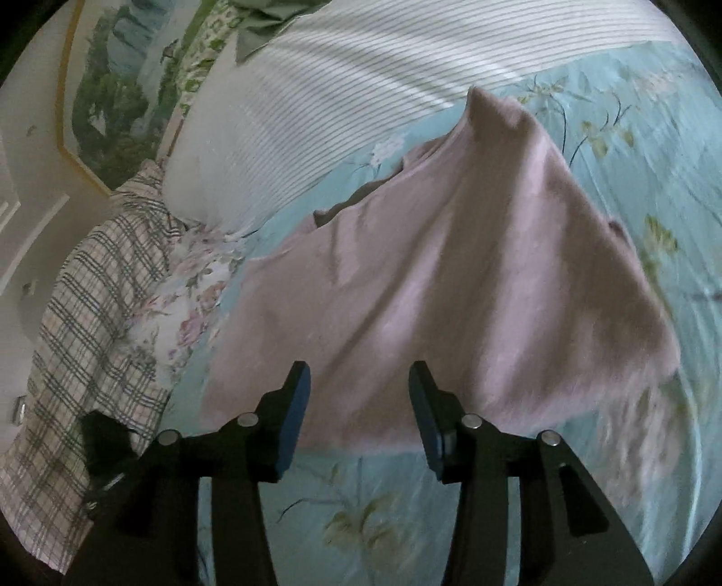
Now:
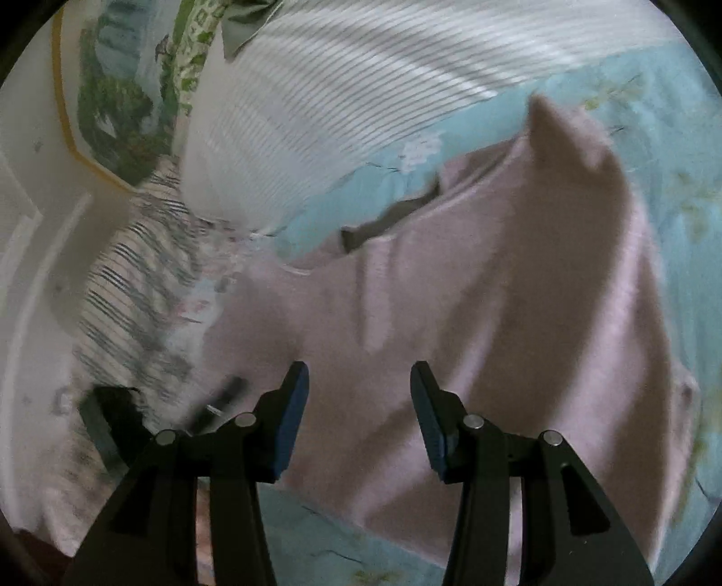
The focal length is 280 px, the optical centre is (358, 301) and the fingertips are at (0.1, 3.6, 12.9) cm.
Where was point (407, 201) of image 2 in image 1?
[374, 182]
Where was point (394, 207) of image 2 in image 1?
[363, 187]
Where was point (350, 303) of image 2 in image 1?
[324, 258]
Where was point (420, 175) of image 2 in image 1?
[387, 165]
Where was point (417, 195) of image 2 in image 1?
[384, 177]
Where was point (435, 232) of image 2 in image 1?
[397, 194]
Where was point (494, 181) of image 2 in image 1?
[444, 152]
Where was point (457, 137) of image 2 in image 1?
[418, 136]
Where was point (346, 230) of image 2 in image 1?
[318, 213]
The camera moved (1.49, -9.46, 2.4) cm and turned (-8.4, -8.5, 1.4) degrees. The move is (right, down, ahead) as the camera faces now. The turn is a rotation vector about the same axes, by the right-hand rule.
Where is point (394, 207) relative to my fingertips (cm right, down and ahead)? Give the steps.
Same point in image 1: (363, 187)
Lens distortion: small
Corrected for the turn = (363, 187) rotated by (8.4, 8.5, -1.4) degrees = (403, 133)
Shift in y = 133 - 207 = -74 px
Pixels from centre = 133 - 301 = -168 px
Depth = (focal length * move down - pixels from centre * move ahead) / shift = (280 * (-9.46) - (-168) * 2.4) / (-74) = (-2648.8 - (-403.2)) / (-74) = -2245.6 / (-74) = 30.3 cm
Right of the camera ≈ 4.1 cm
Down from the camera ≈ -10.8 cm
From the fingertips = (right, down, depth) - fingertips = (4.1, -10.8, 30.3) - (0.1, 3.6, 12.9) = (4.0, -14.4, 17.4) cm
Between the fingers? no
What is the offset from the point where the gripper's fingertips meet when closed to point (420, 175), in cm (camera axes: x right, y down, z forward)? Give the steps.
Same point in image 1: (387, 165)
Lens distortion: too large to triangulate
Estimated depth ≈ 27.9 cm
Right of the camera ≈ 6.8 cm
Down from the camera ≈ -13.9 cm
From the fingertips = (right, down, depth) - fingertips = (6.8, -13.9, 27.9) - (0.1, 3.6, 12.9) = (6.7, -17.5, 15.0) cm
Between the fingers? no
